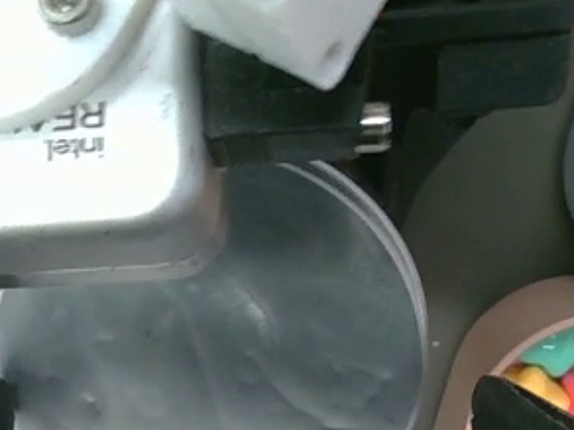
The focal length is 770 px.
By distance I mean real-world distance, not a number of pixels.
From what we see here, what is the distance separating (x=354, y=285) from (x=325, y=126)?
6.8 centimetres

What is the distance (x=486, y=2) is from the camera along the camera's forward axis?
124 mm

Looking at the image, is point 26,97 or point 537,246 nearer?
point 26,97

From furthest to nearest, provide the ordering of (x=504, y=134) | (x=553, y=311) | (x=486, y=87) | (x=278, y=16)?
(x=504, y=134), (x=553, y=311), (x=486, y=87), (x=278, y=16)

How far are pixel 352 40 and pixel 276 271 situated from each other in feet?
0.254

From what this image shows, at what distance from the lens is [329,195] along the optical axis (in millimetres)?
139

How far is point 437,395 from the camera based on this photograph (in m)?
0.261

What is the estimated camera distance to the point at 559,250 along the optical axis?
24.9cm

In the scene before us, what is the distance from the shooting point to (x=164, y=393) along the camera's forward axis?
148 millimetres

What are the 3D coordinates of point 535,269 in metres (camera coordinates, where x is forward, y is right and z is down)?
(0.250, 0.080, 0.018)

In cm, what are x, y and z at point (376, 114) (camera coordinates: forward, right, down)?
(8.1, 0.9, -1.0)

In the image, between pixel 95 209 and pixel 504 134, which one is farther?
pixel 504 134

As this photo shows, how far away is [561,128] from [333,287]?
129 millimetres

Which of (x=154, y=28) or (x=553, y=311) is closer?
(x=154, y=28)

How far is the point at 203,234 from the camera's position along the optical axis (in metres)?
0.085

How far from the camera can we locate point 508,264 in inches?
9.85

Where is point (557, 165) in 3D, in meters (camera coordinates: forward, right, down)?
(0.243, 0.083, -0.015)

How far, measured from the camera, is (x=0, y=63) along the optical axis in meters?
0.075

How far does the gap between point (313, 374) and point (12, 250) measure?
78 mm

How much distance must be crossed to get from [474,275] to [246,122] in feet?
0.611

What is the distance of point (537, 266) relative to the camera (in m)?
0.250

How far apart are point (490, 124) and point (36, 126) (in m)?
0.186

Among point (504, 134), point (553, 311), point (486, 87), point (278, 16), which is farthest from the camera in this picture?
point (504, 134)
